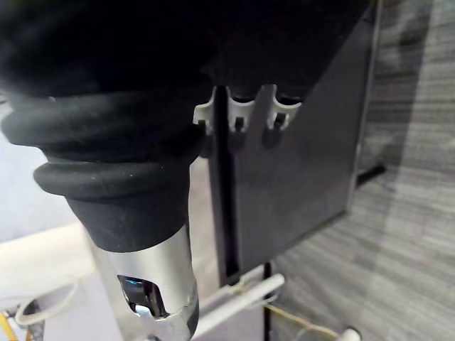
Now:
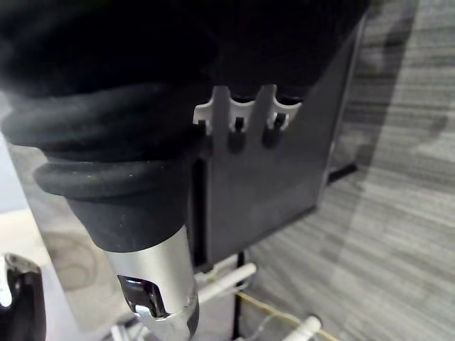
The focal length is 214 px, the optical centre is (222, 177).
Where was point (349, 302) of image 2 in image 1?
[390, 313]
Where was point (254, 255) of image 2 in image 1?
[282, 265]
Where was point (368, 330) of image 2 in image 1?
out of view
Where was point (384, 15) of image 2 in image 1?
[397, 15]
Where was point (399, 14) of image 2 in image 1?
[414, 12]
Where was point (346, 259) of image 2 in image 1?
[383, 266]
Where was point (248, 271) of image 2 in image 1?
[276, 283]
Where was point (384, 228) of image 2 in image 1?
[422, 230]
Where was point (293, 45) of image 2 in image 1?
on the gripper
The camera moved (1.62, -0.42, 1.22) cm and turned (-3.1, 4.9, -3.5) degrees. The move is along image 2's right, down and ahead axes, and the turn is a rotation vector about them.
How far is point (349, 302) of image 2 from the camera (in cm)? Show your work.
Match in image 1: (390, 313)
Lens distortion: small
With the camera's turn undone = (390, 313) rotated by (3.1, -4.9, 3.5) degrees = (350, 299)
Shift in y = 299 − 302 = -3 px, too small to triangulate
Estimated depth ≈ 78.3 cm
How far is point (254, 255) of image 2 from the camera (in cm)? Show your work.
Match in image 1: (282, 265)
Lens distortion: small
With the camera's turn undone = (282, 265) rotated by (3.1, -4.9, 3.5) degrees = (257, 253)
Shift in x = 257 − 254 = 3 px, too small to triangulate
Estimated depth ≈ 116.9 cm
